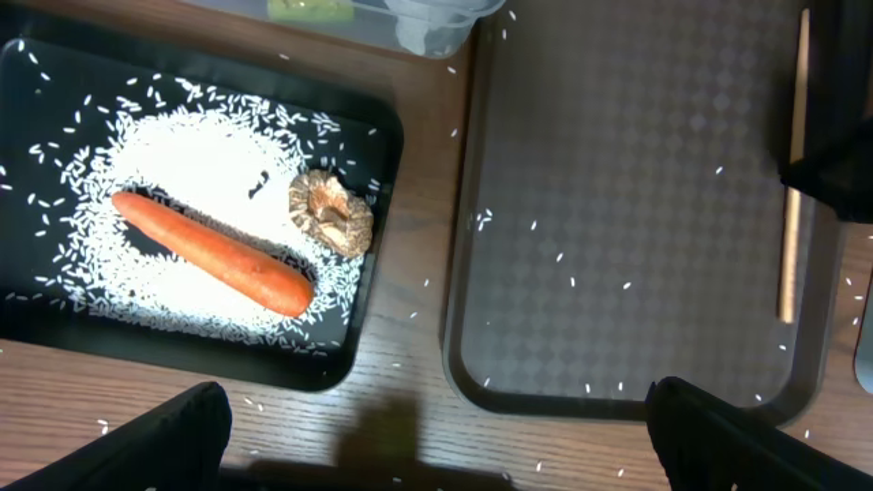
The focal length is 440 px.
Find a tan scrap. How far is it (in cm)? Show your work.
Location: (332, 213)
Endpoints: (290, 184), (371, 237)
Size in the image = √((371 - 290)² + (237 - 184)²) = 97 px
True size ≈ 6.5 cm
Depth = focal length × true size / size in the image = 440 × 6.5 / 97 = 29.5 cm
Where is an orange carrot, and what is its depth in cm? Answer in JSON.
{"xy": [212, 253], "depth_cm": 27.6}
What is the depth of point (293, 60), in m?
0.298
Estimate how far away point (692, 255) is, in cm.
33.5
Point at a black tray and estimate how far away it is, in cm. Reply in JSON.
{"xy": [40, 300], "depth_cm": 28.5}
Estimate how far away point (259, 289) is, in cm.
27.6
